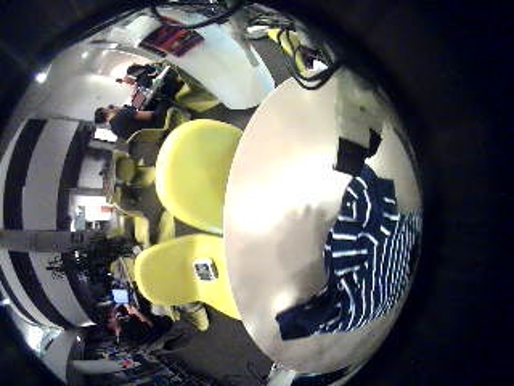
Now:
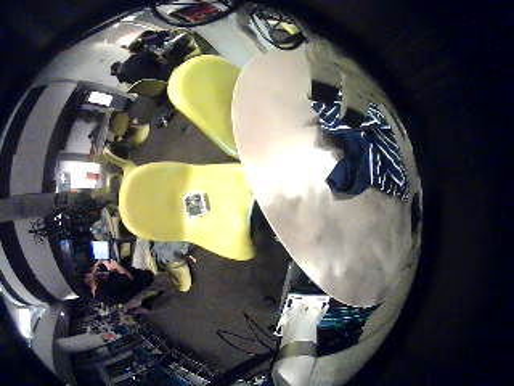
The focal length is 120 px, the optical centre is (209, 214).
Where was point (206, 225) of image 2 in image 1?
[214, 290]
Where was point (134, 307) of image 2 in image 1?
[156, 349]
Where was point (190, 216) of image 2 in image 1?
[200, 280]
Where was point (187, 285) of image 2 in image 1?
[204, 325]
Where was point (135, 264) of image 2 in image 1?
[155, 311]
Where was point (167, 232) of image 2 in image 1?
[181, 296]
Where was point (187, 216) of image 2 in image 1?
[197, 280]
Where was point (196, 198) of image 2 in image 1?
[204, 267]
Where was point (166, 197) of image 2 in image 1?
[176, 266]
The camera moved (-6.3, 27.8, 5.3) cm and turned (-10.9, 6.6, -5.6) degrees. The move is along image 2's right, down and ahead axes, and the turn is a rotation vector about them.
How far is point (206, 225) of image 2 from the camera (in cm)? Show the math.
Same point in image 1: (214, 290)
Lens distortion: too large to triangulate
Estimated depth ≈ 70.7 cm
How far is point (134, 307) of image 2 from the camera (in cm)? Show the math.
Same point in image 1: (156, 349)
Lens distortion: too large to triangulate
Estimated depth ≈ 78.1 cm
